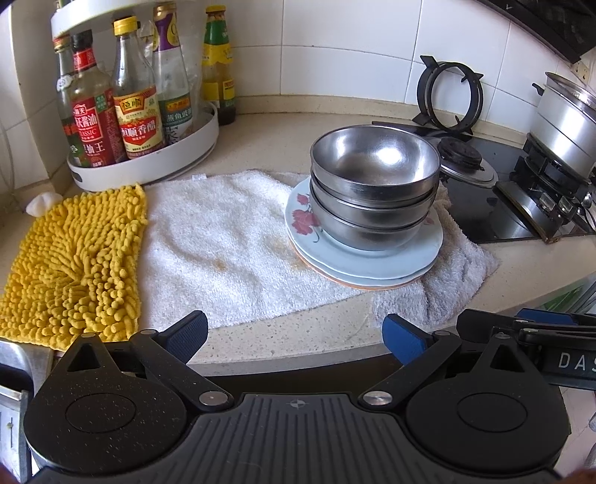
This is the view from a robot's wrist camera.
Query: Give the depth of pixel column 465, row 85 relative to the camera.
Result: Roughly 57.6 centimeters.
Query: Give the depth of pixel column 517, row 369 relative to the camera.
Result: Roughly 6.5 centimeters.
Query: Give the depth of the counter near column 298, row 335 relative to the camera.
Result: Roughly 23.9 centimeters.
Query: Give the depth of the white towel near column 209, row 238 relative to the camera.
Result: Roughly 30.6 centimeters.
